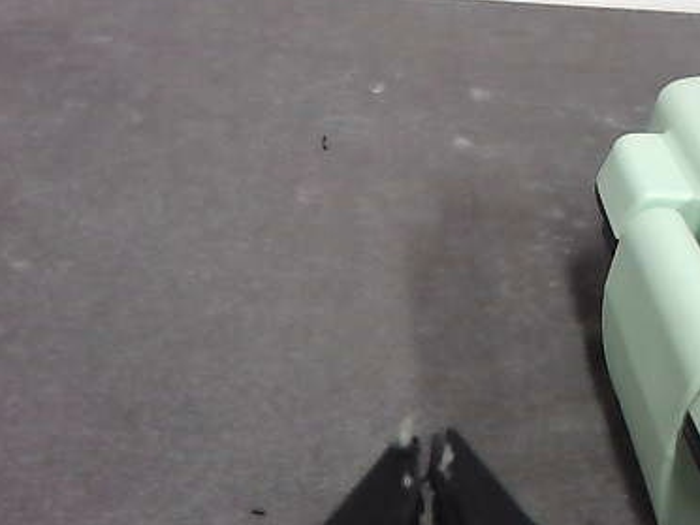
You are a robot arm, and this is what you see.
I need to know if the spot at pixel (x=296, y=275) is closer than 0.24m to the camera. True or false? False.
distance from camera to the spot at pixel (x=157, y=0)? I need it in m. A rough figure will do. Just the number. 0.64
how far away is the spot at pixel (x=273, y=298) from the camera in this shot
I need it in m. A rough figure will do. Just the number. 0.35
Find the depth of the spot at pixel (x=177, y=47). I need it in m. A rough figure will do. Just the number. 0.57
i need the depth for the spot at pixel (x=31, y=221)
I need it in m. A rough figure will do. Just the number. 0.39
